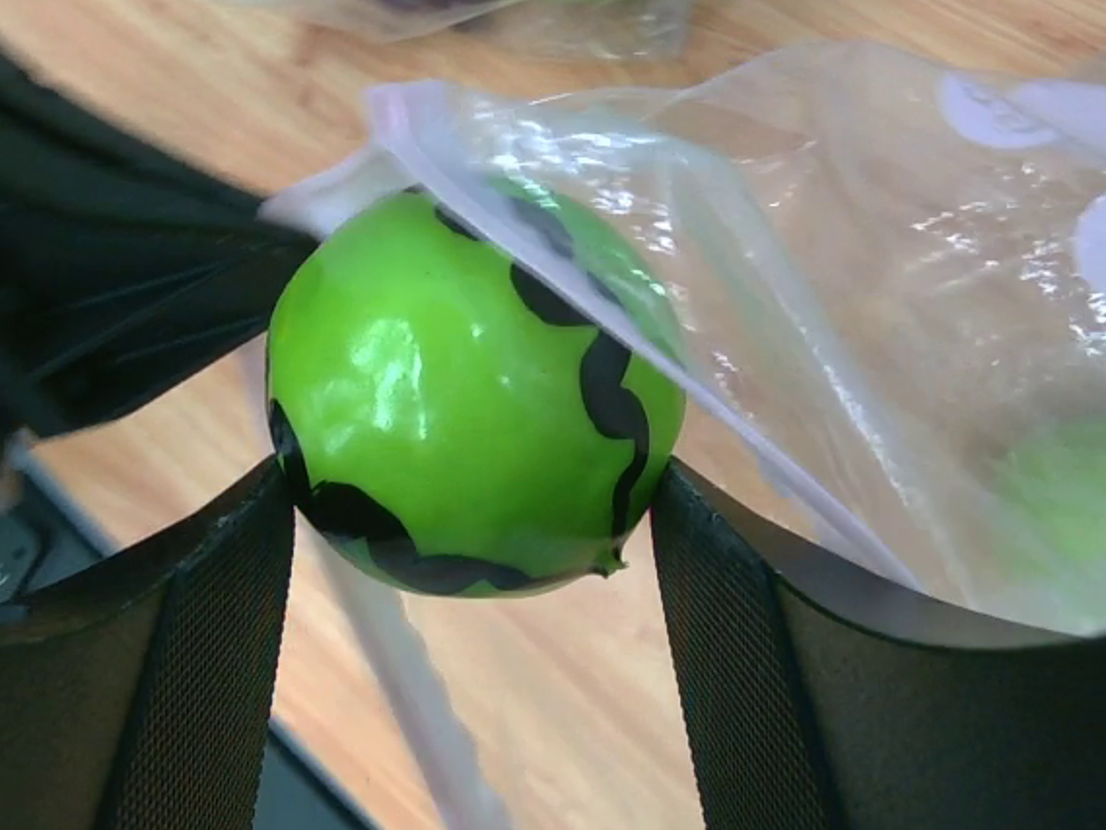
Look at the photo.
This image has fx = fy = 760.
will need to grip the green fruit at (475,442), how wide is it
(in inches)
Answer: approximately 2.9 in
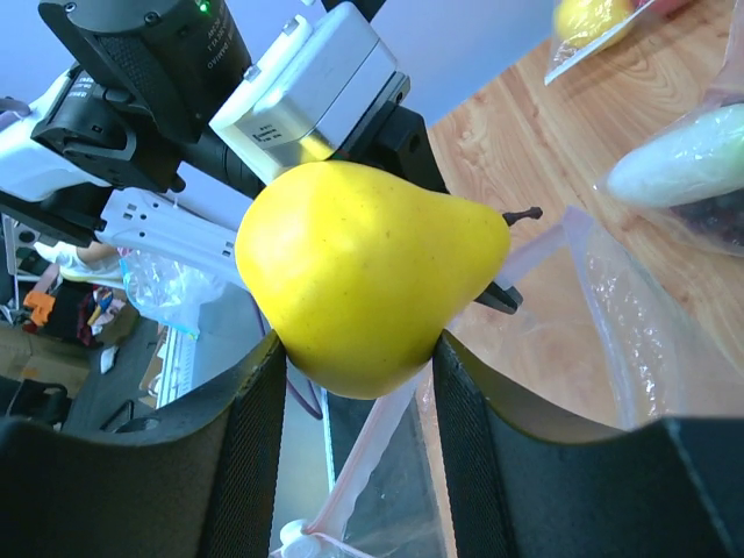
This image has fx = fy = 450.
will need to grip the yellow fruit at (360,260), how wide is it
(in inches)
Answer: approximately 2.4 in
